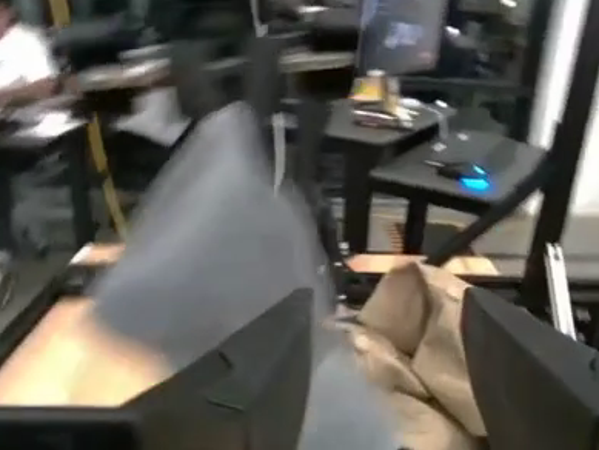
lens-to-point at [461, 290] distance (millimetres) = 443
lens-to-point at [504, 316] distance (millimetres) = 85
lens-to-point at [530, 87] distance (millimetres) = 3598
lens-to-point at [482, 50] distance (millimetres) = 3534
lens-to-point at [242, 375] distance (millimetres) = 66
